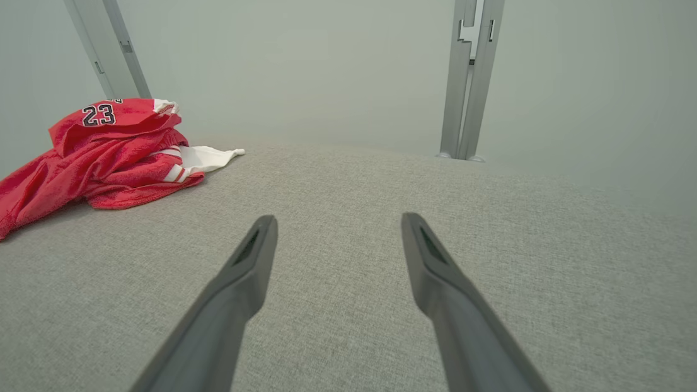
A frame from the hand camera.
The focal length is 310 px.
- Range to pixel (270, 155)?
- From the viewpoint of this photo, pixel (270, 155) is 45.1cm away.
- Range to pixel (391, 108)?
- From the viewpoint of this photo, pixel (391, 108) is 71.9cm away.
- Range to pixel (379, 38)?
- From the viewpoint of this photo, pixel (379, 38) is 65.1cm away.
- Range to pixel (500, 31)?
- From the viewpoint of this photo, pixel (500, 31) is 56.7cm away.
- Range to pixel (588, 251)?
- From the viewpoint of this photo, pixel (588, 251) is 25.4cm away.
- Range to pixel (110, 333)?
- From the viewpoint of this photo, pixel (110, 333) is 21.5cm away.
